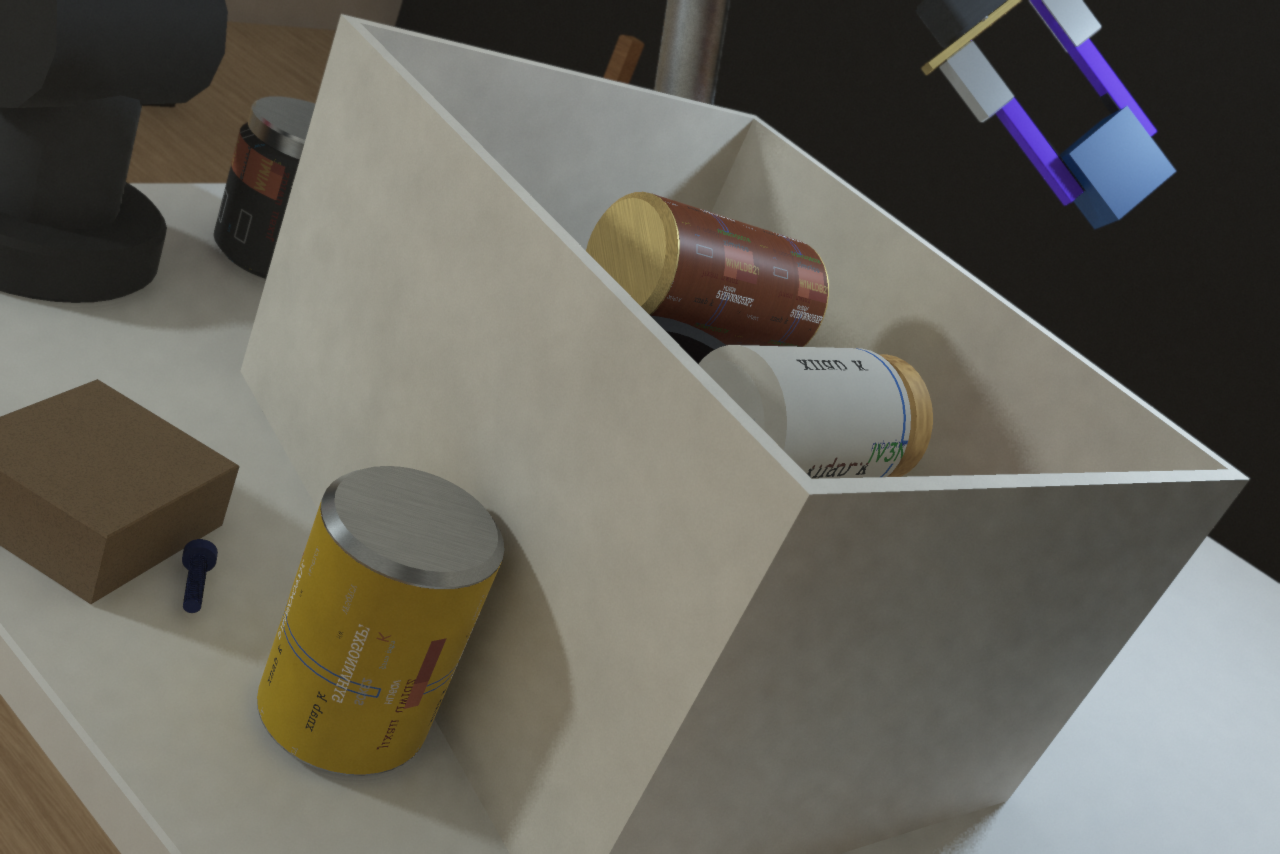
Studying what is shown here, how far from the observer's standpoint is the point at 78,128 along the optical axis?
0.685m

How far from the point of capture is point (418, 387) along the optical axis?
56.3 centimetres

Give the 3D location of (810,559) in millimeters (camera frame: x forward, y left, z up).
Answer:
(401, -56, -43)

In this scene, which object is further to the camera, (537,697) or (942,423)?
(942,423)

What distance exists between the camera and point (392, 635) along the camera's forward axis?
0.462 metres

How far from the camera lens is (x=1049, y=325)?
3.438m

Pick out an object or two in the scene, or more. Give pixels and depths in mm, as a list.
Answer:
- box (104, 488): 533 mm
- can (712, 271): 586 mm

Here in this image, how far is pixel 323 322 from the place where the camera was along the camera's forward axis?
2.102 feet

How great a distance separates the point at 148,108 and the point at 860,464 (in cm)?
291.9

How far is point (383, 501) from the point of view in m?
0.480

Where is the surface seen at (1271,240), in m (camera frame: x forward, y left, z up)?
(3.108, -1.602, 0.473)

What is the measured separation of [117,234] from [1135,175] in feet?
2.099

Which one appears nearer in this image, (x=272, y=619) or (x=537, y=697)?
(x=537, y=697)

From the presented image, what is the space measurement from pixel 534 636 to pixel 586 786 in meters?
0.063

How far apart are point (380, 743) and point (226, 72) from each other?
331.0cm

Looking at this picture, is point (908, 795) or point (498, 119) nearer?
point (908, 795)

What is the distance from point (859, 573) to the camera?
42.4 centimetres

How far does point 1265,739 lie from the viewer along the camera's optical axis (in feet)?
2.762
